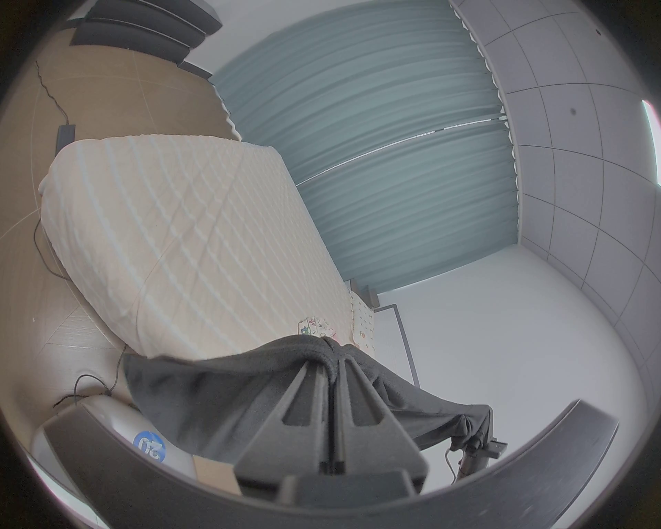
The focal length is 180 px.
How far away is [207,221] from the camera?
18.73 inches

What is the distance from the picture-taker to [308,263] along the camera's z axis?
1.18 m

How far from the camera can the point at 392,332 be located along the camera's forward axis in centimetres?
176.1

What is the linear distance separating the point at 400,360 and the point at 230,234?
5.491 ft

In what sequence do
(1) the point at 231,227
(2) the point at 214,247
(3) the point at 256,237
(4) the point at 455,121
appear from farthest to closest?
(4) the point at 455,121 > (3) the point at 256,237 > (1) the point at 231,227 > (2) the point at 214,247

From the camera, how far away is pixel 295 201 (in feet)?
4.40

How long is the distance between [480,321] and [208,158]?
2309 mm

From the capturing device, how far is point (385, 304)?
2170mm

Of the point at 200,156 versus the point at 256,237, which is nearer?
the point at 200,156

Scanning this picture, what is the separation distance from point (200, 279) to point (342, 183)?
5.399 feet

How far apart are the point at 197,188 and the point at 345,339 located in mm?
1296

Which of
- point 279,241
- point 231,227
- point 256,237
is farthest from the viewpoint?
point 279,241

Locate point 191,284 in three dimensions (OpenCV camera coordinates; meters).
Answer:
(-0.341, 0.050, 0.376)

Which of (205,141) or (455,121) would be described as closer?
(205,141)

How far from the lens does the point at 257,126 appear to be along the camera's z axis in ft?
4.84

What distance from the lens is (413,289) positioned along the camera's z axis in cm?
216.1

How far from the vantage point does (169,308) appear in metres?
0.30

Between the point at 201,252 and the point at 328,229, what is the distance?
5.374ft

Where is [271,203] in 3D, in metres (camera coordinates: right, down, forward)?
(-0.319, -0.335, 0.933)

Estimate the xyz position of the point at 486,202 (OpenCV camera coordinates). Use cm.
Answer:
(187.0, -73.3, 162.4)

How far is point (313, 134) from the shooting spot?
150.4 cm

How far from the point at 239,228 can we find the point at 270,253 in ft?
0.63

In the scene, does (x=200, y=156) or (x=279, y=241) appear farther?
(x=279, y=241)
